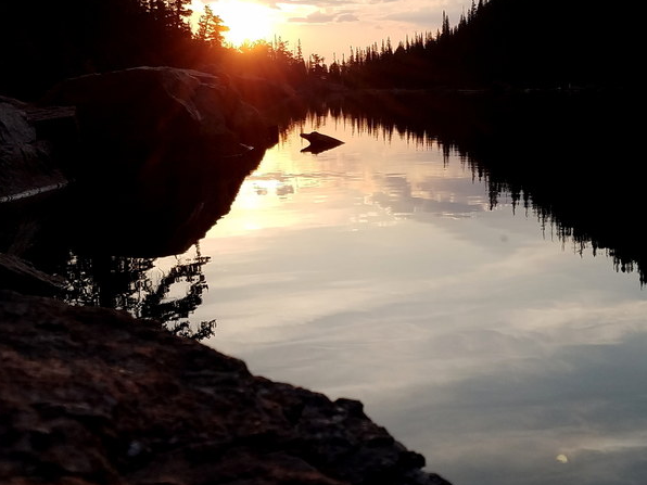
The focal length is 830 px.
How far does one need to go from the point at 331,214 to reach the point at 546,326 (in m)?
6.64

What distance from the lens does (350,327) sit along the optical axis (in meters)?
6.90

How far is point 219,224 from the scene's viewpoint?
1237 cm

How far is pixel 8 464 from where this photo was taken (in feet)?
7.72

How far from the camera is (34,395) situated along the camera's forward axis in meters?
2.80

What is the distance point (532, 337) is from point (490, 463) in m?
2.37

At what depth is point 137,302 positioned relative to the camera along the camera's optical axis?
810 centimetres

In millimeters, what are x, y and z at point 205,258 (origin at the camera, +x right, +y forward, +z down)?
(-1341, 9928, 187)

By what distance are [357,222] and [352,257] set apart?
8.59ft

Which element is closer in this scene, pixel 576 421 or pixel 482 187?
pixel 576 421

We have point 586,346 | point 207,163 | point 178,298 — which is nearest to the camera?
point 586,346

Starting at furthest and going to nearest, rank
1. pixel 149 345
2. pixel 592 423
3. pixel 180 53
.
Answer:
1. pixel 180 53
2. pixel 592 423
3. pixel 149 345

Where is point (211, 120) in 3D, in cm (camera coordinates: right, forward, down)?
(-307, 2368, -339)

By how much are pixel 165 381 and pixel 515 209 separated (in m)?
10.7

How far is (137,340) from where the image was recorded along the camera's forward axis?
376 cm

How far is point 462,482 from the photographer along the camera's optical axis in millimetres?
4143

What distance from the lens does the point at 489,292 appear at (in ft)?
26.3

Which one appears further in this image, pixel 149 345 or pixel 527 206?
pixel 527 206

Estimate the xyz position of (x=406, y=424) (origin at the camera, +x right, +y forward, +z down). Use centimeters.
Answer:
(49, 489, 108)

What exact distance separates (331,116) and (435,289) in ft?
164

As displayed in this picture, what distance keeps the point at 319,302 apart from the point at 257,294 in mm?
715

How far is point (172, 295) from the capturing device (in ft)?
27.0
